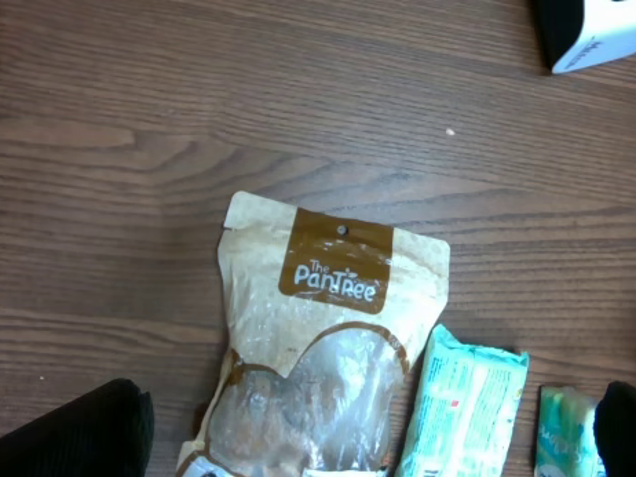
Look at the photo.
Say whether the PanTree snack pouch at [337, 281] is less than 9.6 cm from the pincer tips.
No.

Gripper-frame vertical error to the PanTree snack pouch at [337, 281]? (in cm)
7.3 down

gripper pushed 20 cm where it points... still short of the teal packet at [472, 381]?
No.

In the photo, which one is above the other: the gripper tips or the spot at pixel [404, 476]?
The gripper tips.

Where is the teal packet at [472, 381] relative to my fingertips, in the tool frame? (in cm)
7.7 right; 14.2 down; 16.3 forward

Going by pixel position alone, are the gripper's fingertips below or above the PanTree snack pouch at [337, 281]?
Below.

